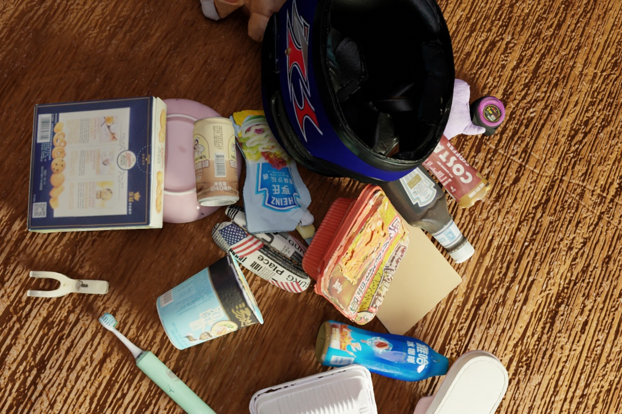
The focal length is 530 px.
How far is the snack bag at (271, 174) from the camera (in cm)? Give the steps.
Endpoints: (262, 110), (281, 232)
True span: about 18.1 cm
Span in pixels = sqrt((281 - 262)^2 + (232 - 110)^2) = 123 px
Depth = focal length * true span / span in pixels = 530 * 18.1 / 123 = 78.0 cm
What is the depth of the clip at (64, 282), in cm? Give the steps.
Endpoints: (27, 290), (105, 293)
True span: about 10.9 cm
Span in pixels = sqrt((105 - 27)^2 + (293 - 290)^2) = 78 px
Depth = focal length * true span / span in pixels = 530 * 10.9 / 78 = 74.1 cm
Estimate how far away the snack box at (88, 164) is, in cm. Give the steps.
Endpoints: (30, 164), (164, 164)
True span: about 18.5 cm
Span in pixels = 164 - 30 = 134 px
Depth = focal length * true span / span in pixels = 530 * 18.5 / 134 = 73.2 cm
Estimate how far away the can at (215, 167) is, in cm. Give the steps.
Endpoints: (213, 117), (219, 206)
True span: about 12.5 cm
Span in pixels = sqrt((219 - 213)^2 + (206 - 117)^2) = 89 px
Depth = focal length * true span / span in pixels = 530 * 12.5 / 89 = 74.4 cm
